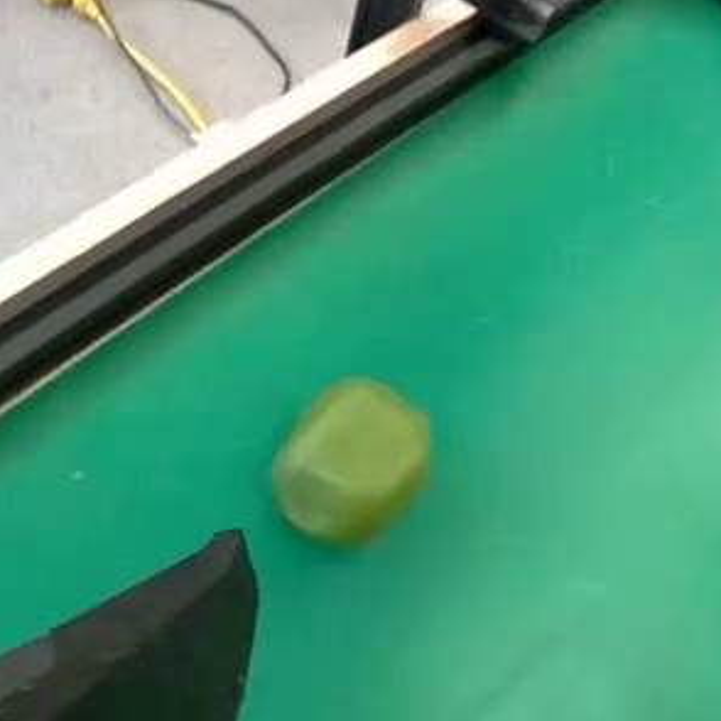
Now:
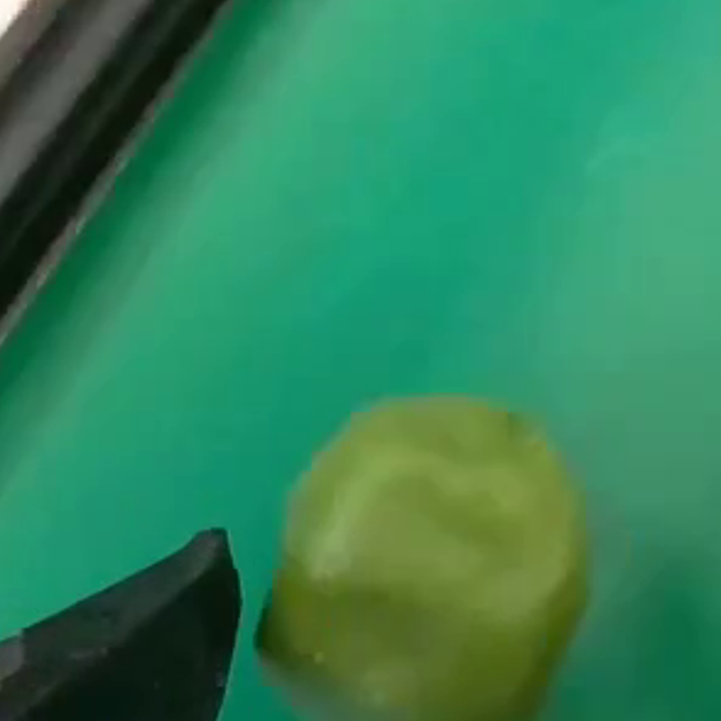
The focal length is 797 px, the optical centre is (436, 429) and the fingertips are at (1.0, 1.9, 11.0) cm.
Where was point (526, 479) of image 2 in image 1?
[402, 428]
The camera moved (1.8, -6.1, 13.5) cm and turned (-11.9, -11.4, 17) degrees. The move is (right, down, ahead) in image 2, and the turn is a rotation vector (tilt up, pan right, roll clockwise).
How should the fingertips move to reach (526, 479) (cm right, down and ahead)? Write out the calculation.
Match in image 1: (402, 428)
Lens distortion: small
Corrected for the turn = (402, 428) rotated by (11.9, 11.4, -17) degrees = (537, 247)
Shift in y = 247 − 479 = -232 px
Pixels from centre = 247 − 429 = -182 px
Depth = (focal length × move down − pixels from centre × move ahead) / shift = (797 × (-6.1) − (-182) × 13.5) / (-232) = (-4861.7 − (-2457)) / (-232) = -2404.7 / (-232) = 10.4 cm
Right of the camera = (x − centre x) × depth / focal length = (526 − 436) × 10.4 / 797 = 1.2 cm
Down from the camera = (y − centre y) × depth / focal length = (479 − 429) × 10.4 / 797 = 0.7 cm
Offset = (right, down, depth) − fingertips = (1.2, 0.7, 10.4) − (1.0, 1.9, 11.0) = (0.2, -1.2, -0.6) cm
Would closing now pinch that exact spot? maybe
